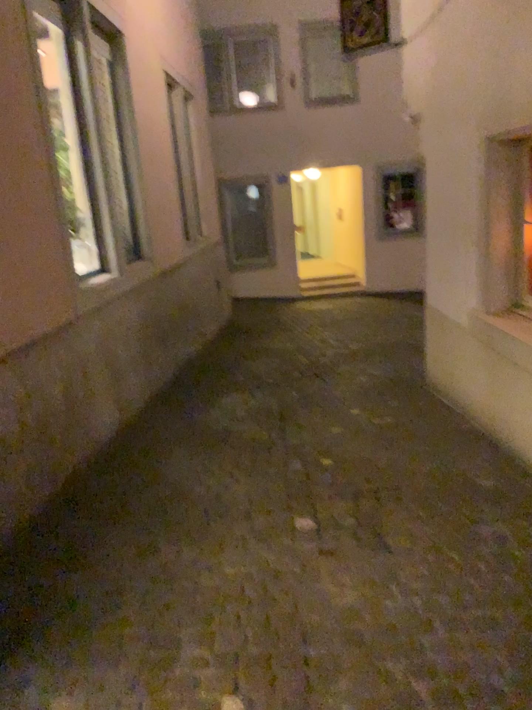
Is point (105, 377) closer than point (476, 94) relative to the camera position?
No

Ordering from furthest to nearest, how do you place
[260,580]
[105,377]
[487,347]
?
[105,377], [487,347], [260,580]

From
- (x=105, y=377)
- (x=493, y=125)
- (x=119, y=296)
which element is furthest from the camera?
(x=119, y=296)

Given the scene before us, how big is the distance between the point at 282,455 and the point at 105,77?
11.0 feet

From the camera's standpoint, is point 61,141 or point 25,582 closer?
point 25,582

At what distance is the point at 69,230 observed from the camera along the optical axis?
397 cm

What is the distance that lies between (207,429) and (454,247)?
2.23 meters

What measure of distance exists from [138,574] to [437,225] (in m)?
3.34

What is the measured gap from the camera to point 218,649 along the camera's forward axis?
195cm

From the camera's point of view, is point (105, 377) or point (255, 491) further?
point (105, 377)

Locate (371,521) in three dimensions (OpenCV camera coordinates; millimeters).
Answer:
(501, 819, 2785)

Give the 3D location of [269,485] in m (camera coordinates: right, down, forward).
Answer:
(0.02, 0.78, 3.35)

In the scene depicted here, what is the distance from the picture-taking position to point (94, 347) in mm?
4012

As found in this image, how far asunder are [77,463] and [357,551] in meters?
1.85

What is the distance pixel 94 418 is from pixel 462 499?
2314 millimetres

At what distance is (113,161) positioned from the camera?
4895mm

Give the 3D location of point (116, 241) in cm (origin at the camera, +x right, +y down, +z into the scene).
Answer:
(-123, -88, 491)

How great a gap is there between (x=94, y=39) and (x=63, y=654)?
4378mm

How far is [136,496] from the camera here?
3285 millimetres

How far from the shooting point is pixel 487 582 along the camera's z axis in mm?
2191

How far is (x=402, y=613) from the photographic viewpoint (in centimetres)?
206

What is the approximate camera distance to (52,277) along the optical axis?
3459 millimetres

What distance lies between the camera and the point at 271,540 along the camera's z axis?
8.79 ft
